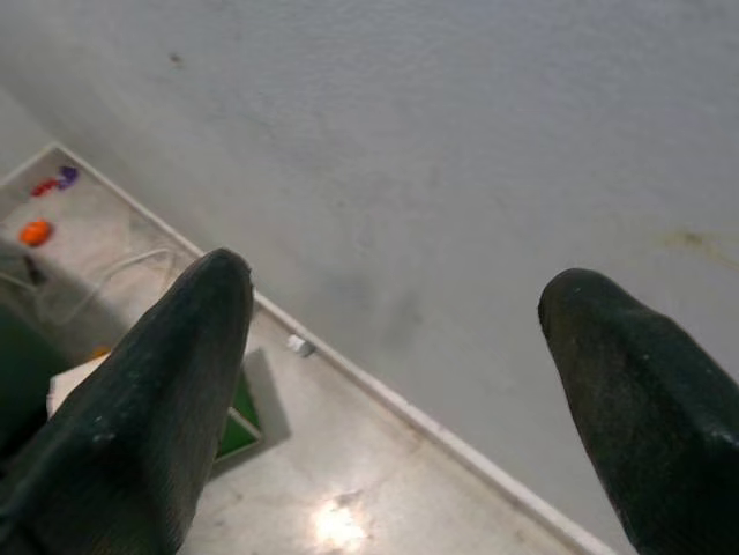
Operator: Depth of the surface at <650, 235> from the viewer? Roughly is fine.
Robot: Depth: 18 cm.
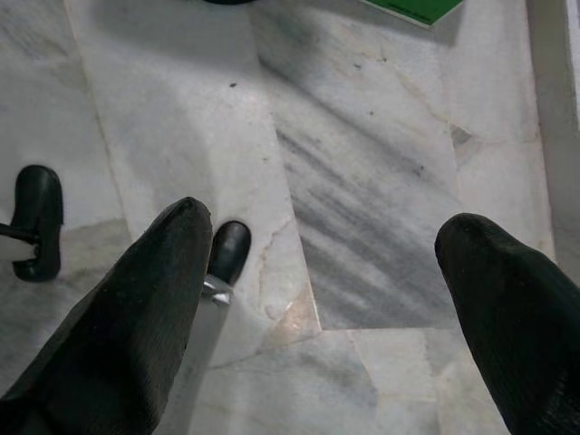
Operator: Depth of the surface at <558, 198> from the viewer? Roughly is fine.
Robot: Depth: 68 cm.
